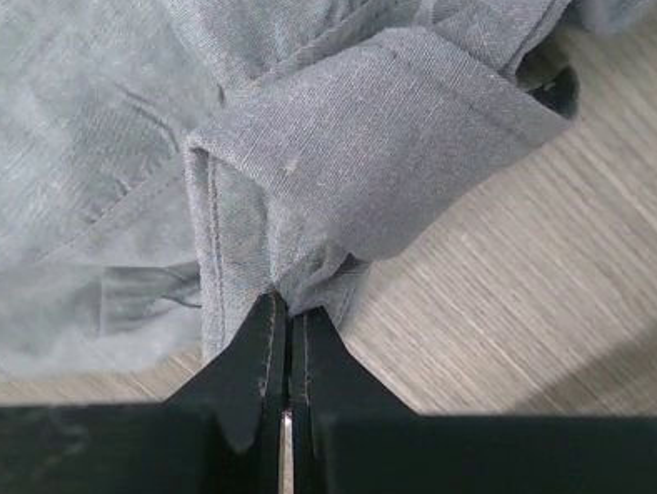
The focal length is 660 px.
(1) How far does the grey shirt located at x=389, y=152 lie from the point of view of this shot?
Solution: about 5.2 inches
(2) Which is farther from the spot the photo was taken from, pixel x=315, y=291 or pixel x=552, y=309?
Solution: pixel x=552, y=309
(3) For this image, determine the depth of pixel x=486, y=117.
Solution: about 5.4 inches
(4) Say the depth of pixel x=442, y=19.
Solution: about 5.5 inches
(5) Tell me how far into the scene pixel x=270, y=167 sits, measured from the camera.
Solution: about 5.0 inches
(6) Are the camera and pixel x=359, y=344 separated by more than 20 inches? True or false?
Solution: false
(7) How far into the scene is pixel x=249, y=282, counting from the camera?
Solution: about 5.7 inches
